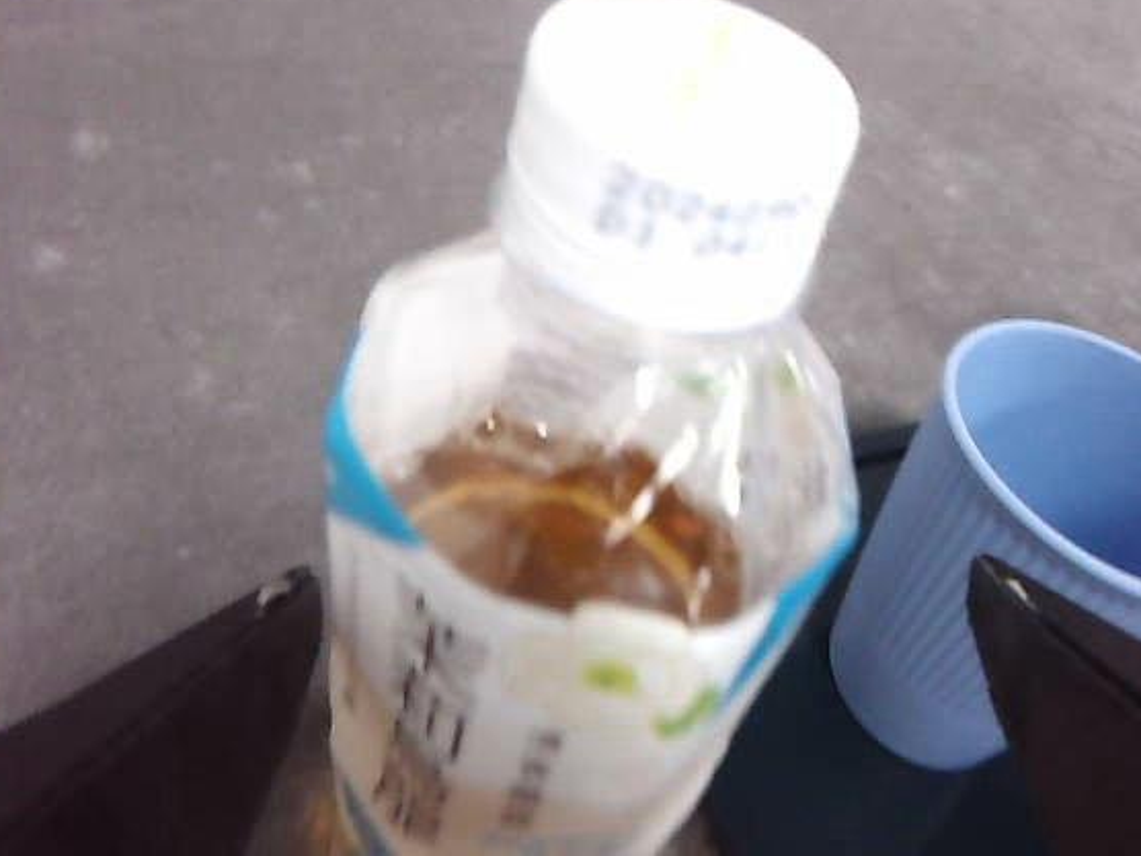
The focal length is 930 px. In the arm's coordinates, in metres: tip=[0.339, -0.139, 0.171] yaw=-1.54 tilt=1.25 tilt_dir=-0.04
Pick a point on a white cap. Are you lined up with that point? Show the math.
White cap: at (684, 148)
Spot straight below the gripper: (654, 588)
Gap right in the picture ≈ -0.010 m, after correcting for the viewing angle (in raw pixels, the point is right of the landing spot)
Gap up in the picture ≈ -0.009 m, after correcting for the viewing angle (in raw pixels, the point is above the landing spot)
Picture right, in the arm's axes = (cos(yaw), sin(yaw)) = (cos(-1.54), sin(-1.54)) = (0.031, -1.000)
Picture up, in the arm's axes = (-sin(yaw), cos(yaw)) = (1.000, 0.031)
Move = gap right × picture right + gap up × picture up = -0.010 × (0.031, -1.000) + (-0.009) × (1.000, 0.031) = (-0.009, 0.010) m
Target = tip + move = (0.339, -0.139) + (-0.009, 0.010) = (0.330, -0.129) m
Distance to move = √((-0.009)² + 0.010²) = 0.013 m
Lined up (within 0.02 m)? 0.013 < 0.02, so yes
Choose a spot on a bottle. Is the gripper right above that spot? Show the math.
Bottle: at (594, 549)
Spot straight below the gripper: (654, 588)
Gap right in the picture ≈ -0.012 m
Gap up in the picture ≈ -0.018 m, after correcting for the viewing angle (in raw pixels, the point is above the landing spot)
Picture right, in the arm's axes = (cos(yaw), sin(yaw)) = (cos(-1.54), sin(-1.54)) = (0.031, -1.000)
Picture up, in the arm's axes = (-sin(yaw), cos(yaw)) = (1.000, 0.031)
Move = gap right × picture right + gap up × picture up = -0.012 × (0.031, -1.000) + (-0.018) × (1.000, 0.031) = (-0.018, 0.011) m
Target = tip + move = (0.339, -0.139) + (-0.018, 0.011) = (0.321, -0.128) m
Distance to move = √((-0.018)² + 0.011²) = 0.021 m
Lined up (within 0.02 m)? 0.021 ≥ 0.02, so no
